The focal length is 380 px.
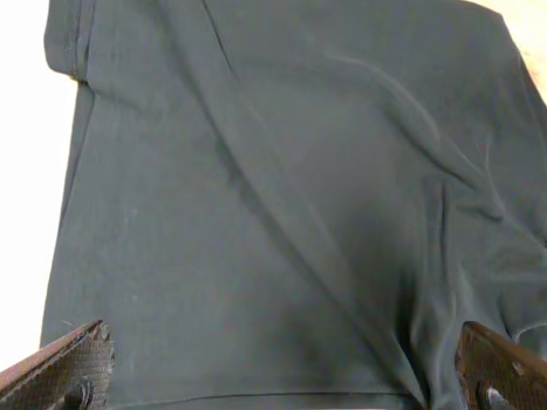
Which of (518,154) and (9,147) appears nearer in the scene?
(9,147)

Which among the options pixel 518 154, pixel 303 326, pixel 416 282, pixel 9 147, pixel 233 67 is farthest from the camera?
pixel 518 154

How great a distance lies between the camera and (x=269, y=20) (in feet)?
0.98

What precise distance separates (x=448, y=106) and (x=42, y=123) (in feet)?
1.10

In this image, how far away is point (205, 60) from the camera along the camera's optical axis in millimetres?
287

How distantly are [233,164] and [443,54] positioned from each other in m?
0.23

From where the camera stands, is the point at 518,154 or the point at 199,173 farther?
the point at 518,154

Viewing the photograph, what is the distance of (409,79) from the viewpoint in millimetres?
339

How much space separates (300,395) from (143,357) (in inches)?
5.34

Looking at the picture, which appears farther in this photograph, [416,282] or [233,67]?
[416,282]

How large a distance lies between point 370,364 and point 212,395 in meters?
0.14

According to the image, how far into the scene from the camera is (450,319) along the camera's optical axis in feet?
1.18

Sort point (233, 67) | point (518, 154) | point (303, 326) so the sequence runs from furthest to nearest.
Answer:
1. point (518, 154)
2. point (303, 326)
3. point (233, 67)

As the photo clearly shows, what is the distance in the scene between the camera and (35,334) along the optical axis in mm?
264

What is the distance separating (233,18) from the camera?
291 millimetres

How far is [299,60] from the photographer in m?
0.31

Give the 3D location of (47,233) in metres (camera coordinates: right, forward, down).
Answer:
(-0.154, 0.263, 0.019)

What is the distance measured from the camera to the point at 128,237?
27.8 centimetres

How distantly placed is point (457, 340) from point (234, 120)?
0.976ft

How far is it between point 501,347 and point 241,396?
0.28m

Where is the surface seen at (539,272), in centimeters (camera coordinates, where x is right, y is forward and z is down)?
(28.0, 38.6, 7.1)

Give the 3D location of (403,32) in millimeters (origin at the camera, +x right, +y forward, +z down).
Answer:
(116, 334, -155)

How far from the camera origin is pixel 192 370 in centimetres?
29.7
